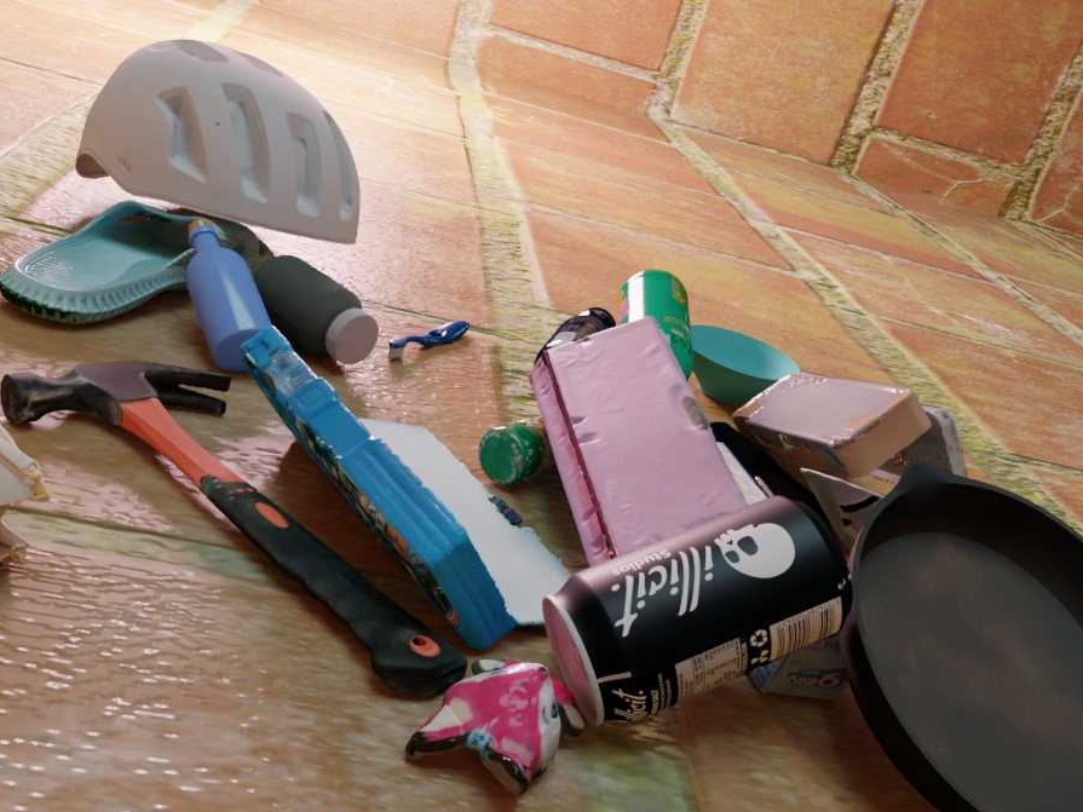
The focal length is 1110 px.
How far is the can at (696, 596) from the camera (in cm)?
57.7
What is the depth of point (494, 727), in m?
0.510
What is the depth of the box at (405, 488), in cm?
67.9
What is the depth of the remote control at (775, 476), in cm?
90.7
